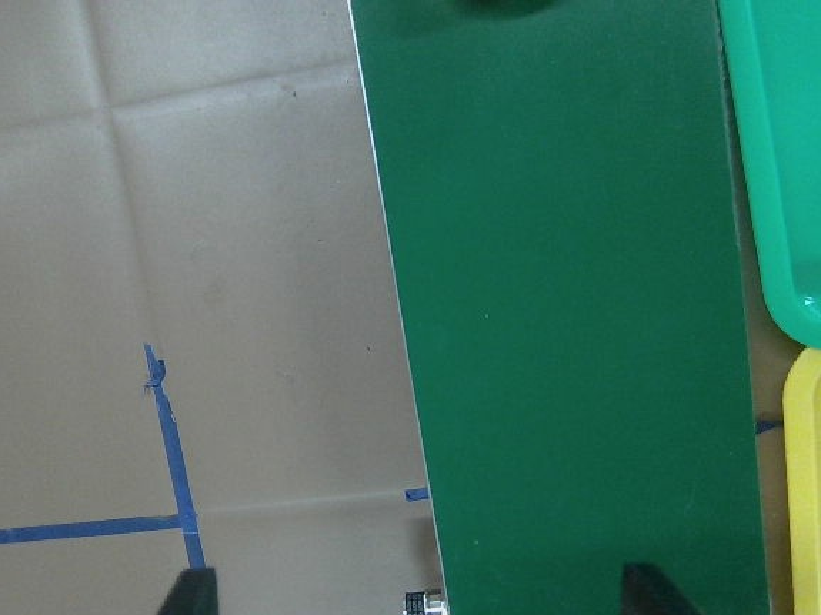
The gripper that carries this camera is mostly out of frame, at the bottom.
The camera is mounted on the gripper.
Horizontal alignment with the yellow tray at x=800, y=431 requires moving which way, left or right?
Right

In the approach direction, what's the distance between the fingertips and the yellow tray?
Approx. 6.8 inches

